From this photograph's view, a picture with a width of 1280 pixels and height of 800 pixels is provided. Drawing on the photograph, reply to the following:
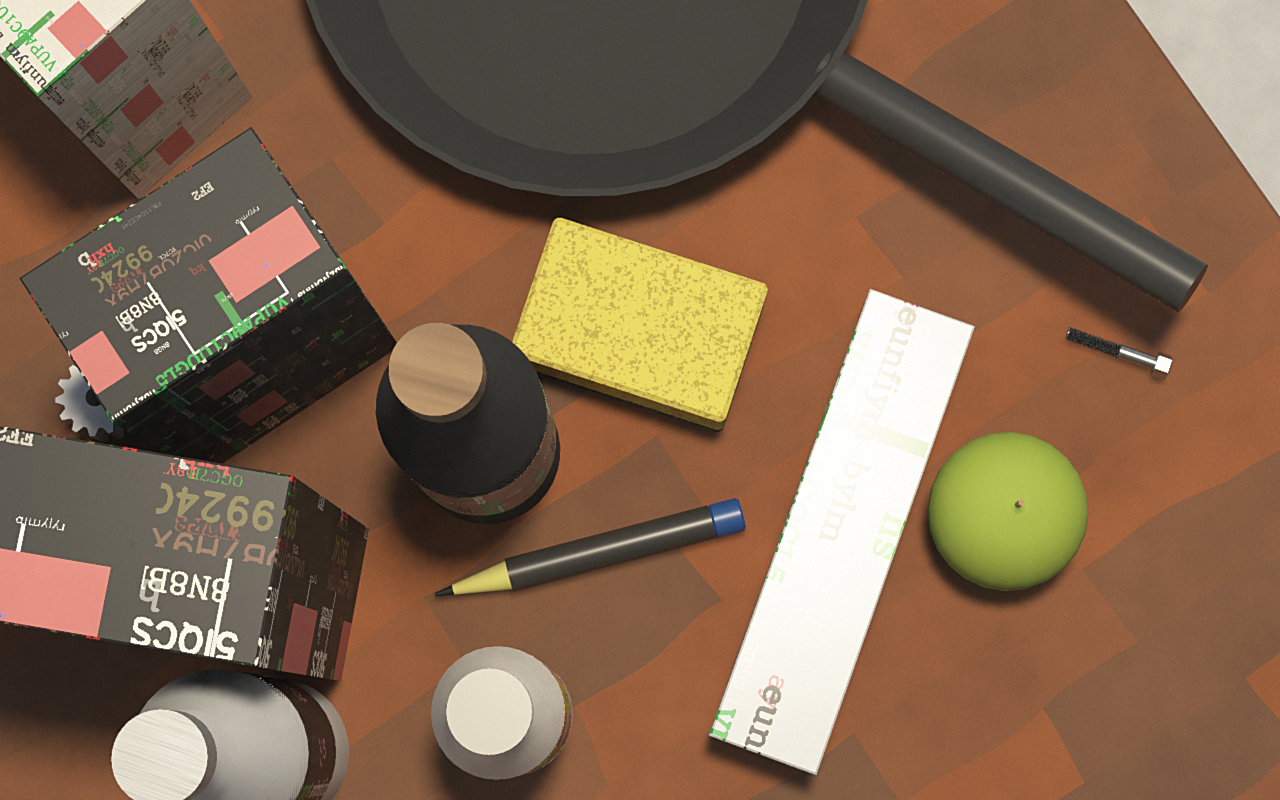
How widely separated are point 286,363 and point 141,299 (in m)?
0.087

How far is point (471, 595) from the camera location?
3.323ft

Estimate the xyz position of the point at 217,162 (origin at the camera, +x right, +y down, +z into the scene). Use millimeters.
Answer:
(-146, -82, 861)

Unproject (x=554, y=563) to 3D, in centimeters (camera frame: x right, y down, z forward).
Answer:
(-3.4, 6.6, 100.0)

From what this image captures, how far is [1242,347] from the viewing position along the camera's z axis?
3.357 feet

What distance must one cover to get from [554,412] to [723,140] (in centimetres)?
13.1

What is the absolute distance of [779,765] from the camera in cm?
100.2

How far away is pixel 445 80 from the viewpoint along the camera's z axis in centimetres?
103.8

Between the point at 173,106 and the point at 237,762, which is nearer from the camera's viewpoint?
the point at 237,762

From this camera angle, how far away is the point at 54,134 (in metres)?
1.041

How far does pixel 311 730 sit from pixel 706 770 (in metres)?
0.177

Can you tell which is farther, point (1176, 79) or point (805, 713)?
point (1176, 79)

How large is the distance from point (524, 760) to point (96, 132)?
0.286 meters

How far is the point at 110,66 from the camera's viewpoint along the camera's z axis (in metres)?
0.897

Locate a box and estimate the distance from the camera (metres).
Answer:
[841,532], 0.975 metres

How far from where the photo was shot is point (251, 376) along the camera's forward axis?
91.3 centimetres

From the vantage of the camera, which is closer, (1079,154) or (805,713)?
(805,713)

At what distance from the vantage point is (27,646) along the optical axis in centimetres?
101.2
